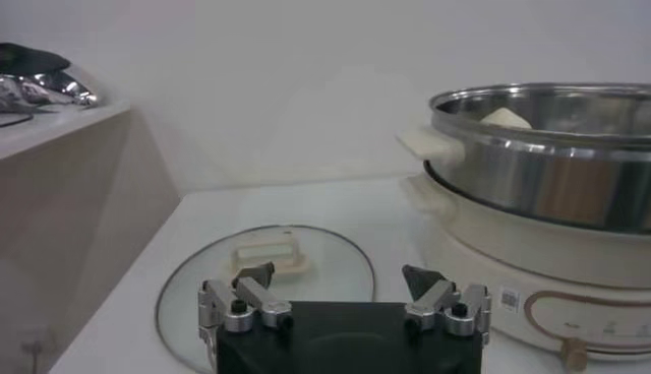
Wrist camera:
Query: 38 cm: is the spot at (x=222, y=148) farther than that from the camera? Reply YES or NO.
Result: YES
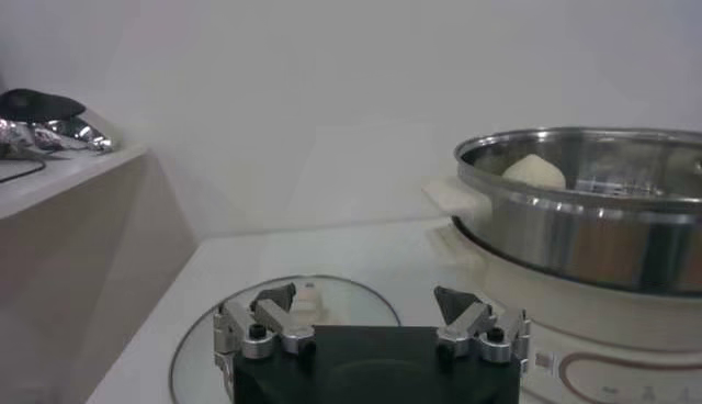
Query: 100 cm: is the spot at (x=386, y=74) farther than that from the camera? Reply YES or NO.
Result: NO
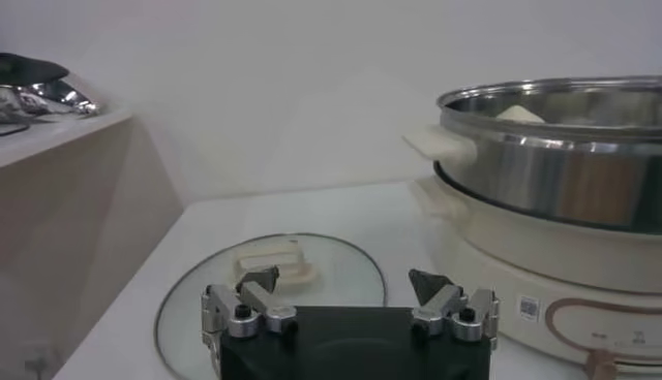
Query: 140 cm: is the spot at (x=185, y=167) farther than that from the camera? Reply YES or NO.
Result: NO
